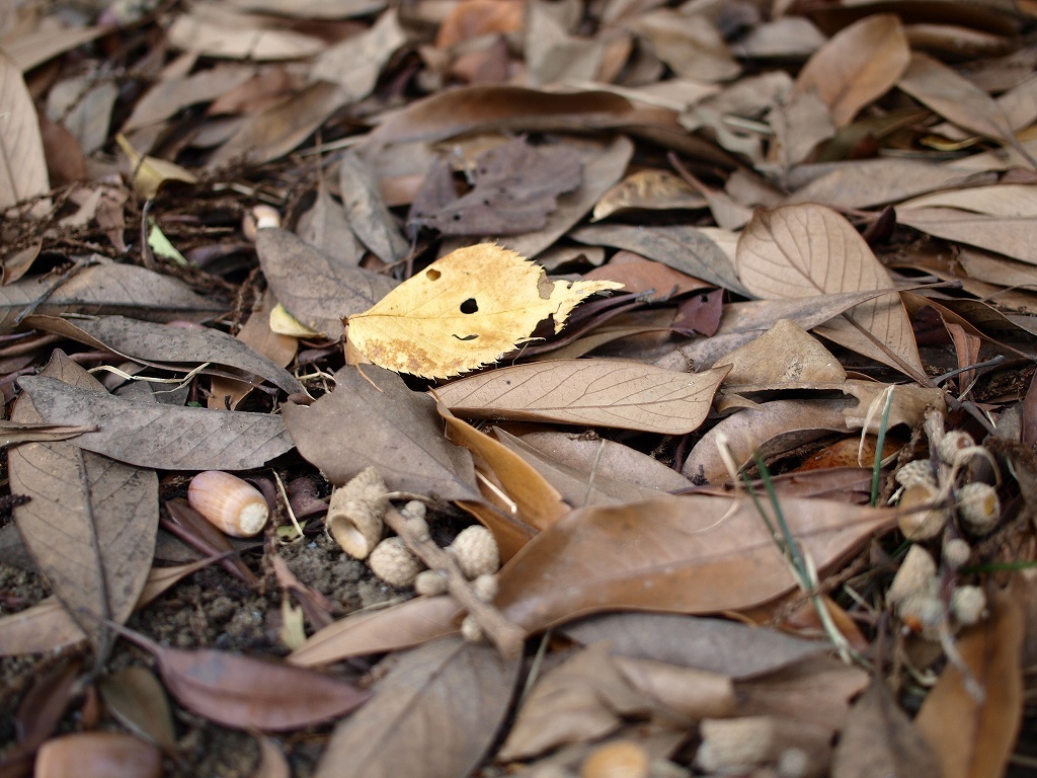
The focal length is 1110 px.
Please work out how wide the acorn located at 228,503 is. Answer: 12 millimetres
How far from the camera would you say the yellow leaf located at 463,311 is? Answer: 287 millimetres
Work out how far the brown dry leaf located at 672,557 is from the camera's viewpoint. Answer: 234 millimetres
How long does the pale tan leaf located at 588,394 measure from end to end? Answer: 66 millimetres
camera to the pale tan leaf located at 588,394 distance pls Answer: 270 millimetres
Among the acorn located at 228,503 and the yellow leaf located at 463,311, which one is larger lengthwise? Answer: the yellow leaf
